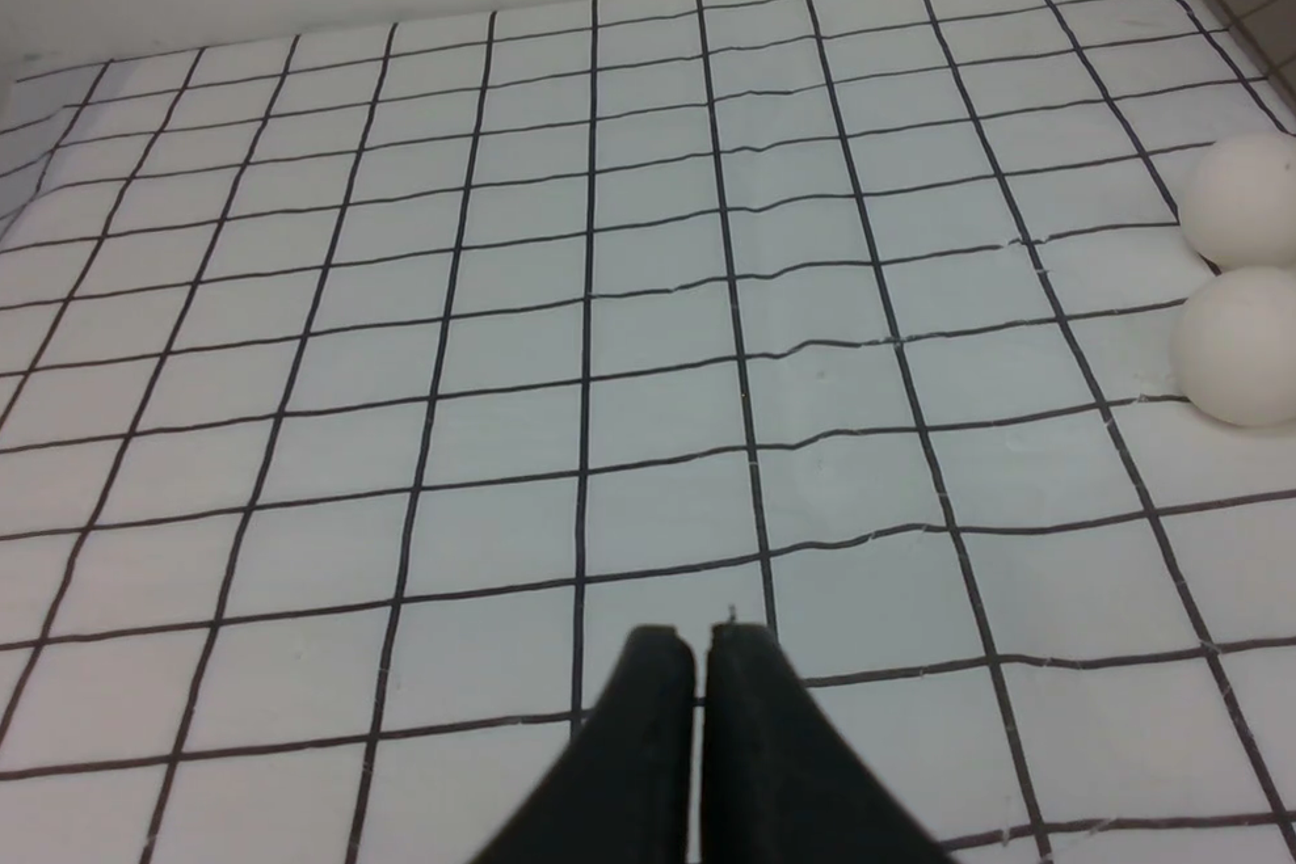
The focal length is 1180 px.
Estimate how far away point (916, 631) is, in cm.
25.8
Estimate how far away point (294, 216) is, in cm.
41.8
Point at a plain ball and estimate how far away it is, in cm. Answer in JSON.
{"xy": [1259, 332], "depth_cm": 27.4}
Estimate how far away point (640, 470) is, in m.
0.307
